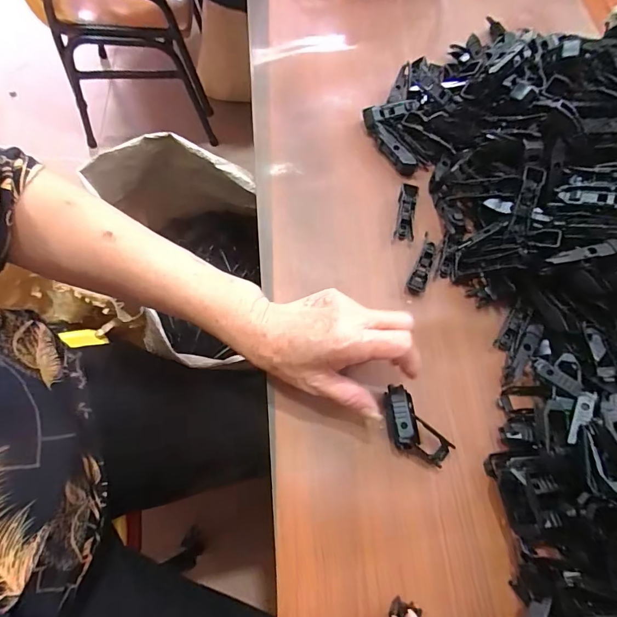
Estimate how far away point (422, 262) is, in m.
0.387
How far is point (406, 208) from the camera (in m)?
0.405
